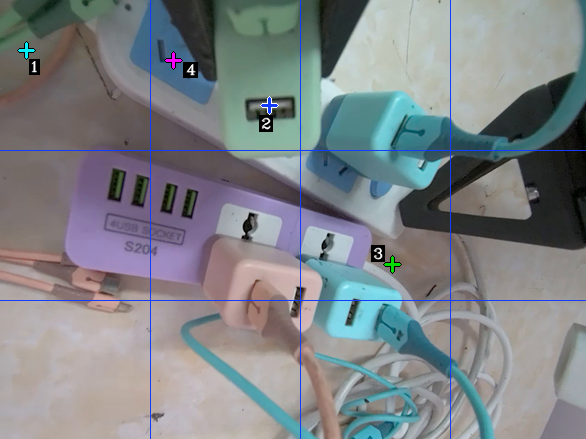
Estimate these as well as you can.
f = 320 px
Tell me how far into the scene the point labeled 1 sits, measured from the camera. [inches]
approx. 5.1 inches
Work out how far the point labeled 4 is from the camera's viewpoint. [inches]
approx. 5.2 inches
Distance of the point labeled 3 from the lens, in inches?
approx. 10.0 inches
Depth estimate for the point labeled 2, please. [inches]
approx. 3.1 inches
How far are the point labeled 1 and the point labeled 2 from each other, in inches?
approx. 4.9 inches
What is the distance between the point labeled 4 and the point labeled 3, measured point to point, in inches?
approx. 7.9 inches
